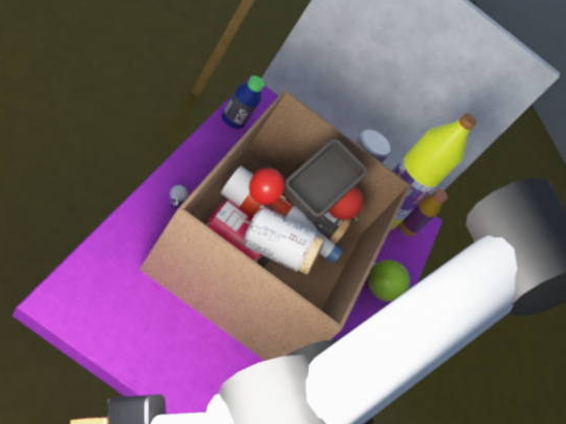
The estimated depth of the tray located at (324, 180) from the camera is 1.32 m.
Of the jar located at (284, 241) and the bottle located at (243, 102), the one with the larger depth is the bottle.
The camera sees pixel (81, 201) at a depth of 2.43 m.
